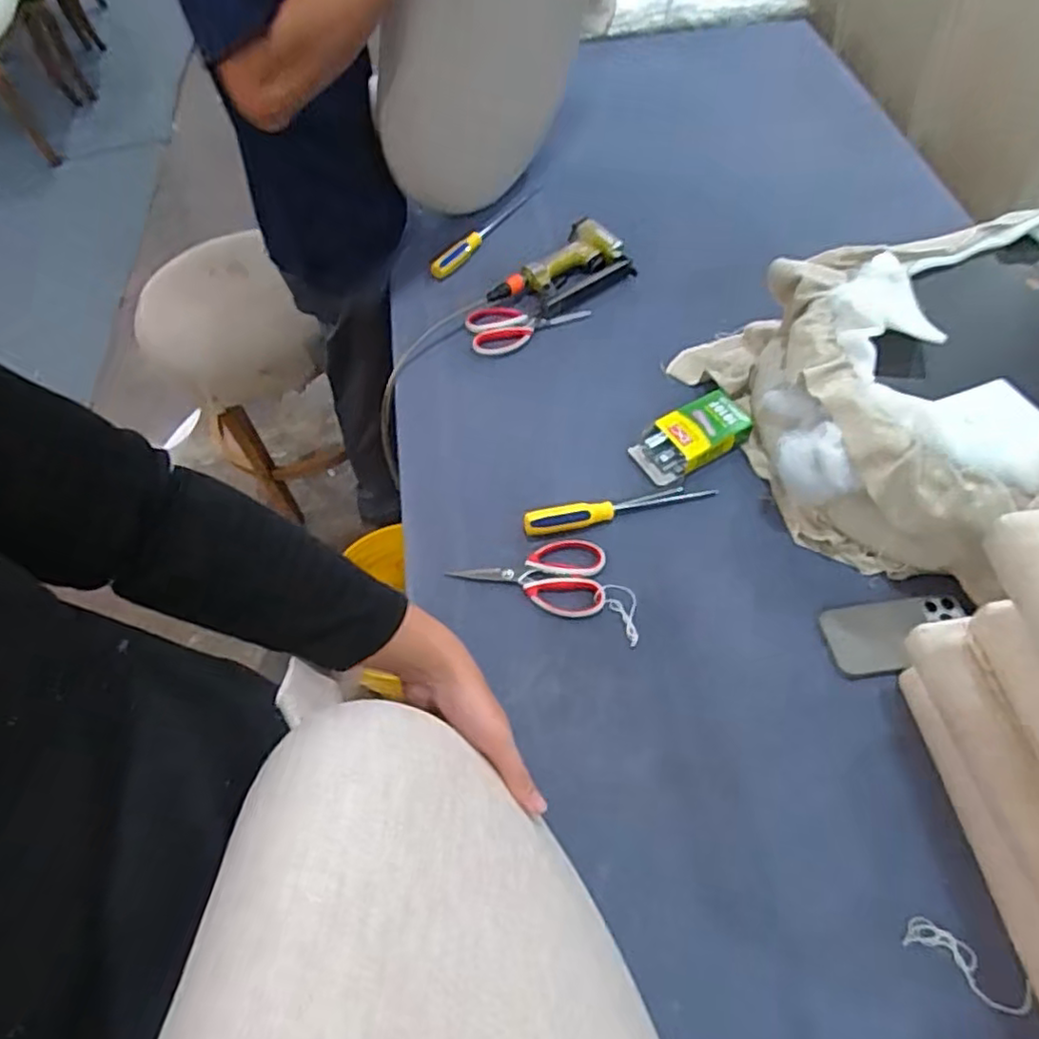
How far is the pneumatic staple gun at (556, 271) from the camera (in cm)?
103.9
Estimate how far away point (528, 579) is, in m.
0.788
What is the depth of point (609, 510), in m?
0.814
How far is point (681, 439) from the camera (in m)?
0.863
